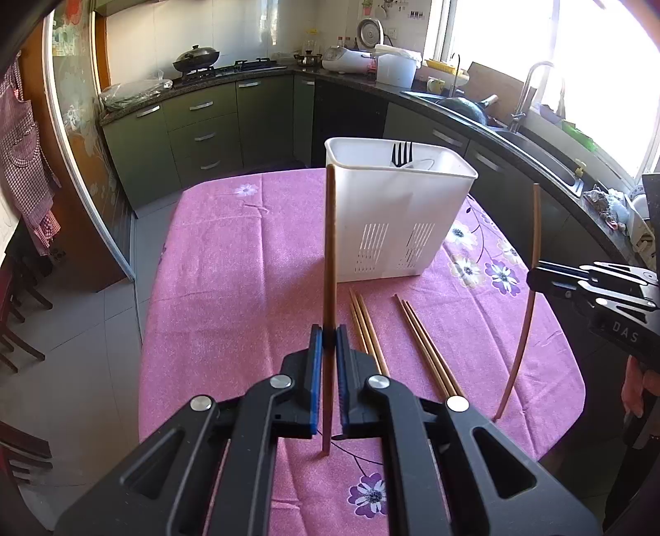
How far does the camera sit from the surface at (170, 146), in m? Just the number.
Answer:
1.240
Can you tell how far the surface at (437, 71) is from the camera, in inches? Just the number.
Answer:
40.0
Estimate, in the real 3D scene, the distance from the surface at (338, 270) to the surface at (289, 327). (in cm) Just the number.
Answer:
8.4
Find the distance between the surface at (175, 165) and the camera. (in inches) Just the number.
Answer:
53.5
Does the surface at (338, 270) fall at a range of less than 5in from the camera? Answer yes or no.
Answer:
No.
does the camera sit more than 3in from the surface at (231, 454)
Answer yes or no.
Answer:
No.
